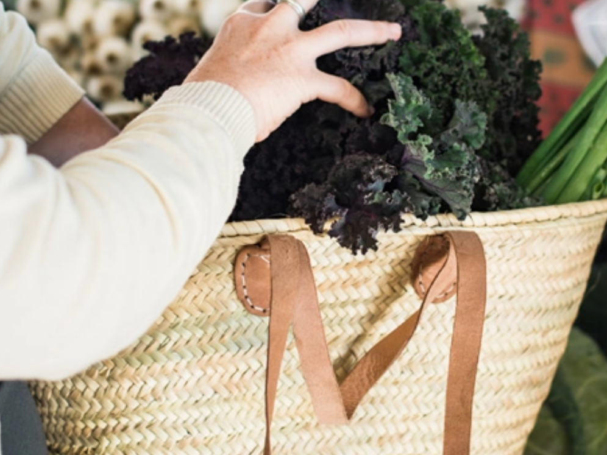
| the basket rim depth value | 102.3 cm. |
